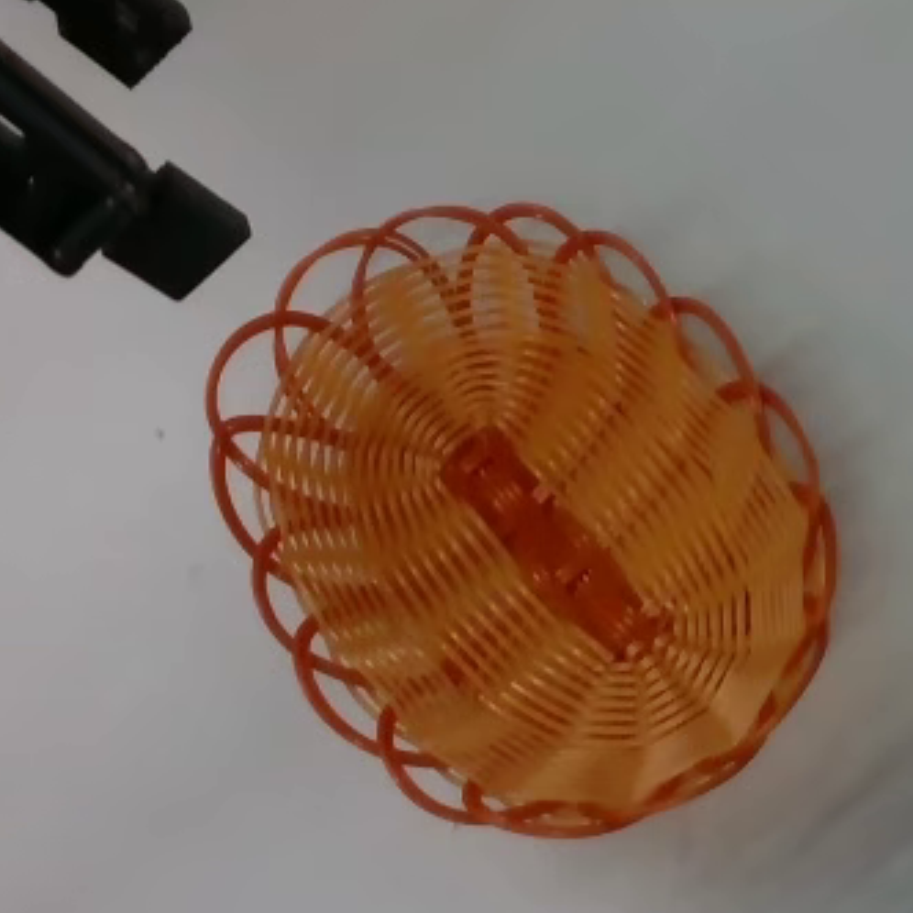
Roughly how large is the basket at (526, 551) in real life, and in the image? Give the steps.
Real span: about 14.5 cm
Edges: (382, 226), (673, 807)
Span in the image = sqrt((673 - 382)^2 + (807 - 226)^2) = 650 px
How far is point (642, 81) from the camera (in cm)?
38.6
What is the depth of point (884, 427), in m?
0.36
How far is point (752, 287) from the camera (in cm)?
37.1
